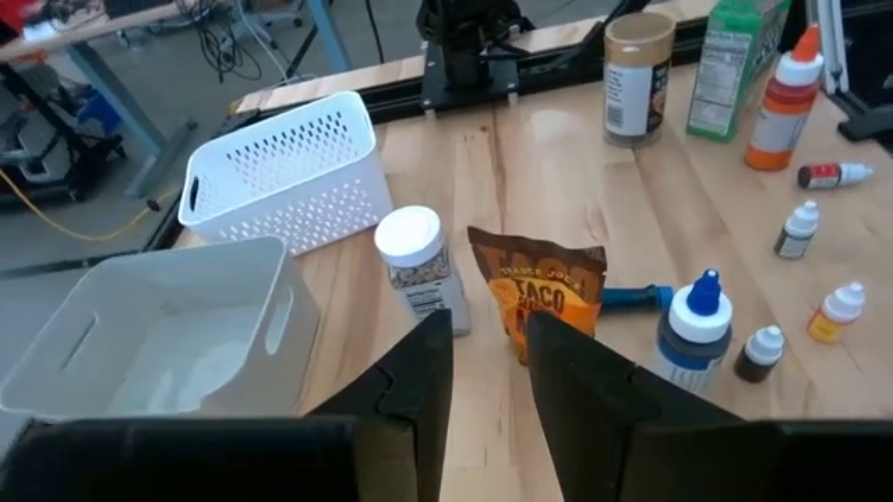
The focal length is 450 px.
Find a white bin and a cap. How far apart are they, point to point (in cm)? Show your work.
White bin: at (177, 335), depth: about 42.8 cm
Cap: at (408, 232), depth: about 29.7 cm
Difference in the image plane: about 25.0 cm
Depth difference = 42.8 - 29.7 = 13.1 cm
Total distance = sqrt(difference in the image plane^2 + depth difference^2) = sqrt(25.0^2 + 13.1^2) = 28.2 cm
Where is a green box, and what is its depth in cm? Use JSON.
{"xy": [745, 23], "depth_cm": 36.2}
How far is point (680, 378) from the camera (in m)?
0.254
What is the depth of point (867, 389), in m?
0.270
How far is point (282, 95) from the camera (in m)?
0.738
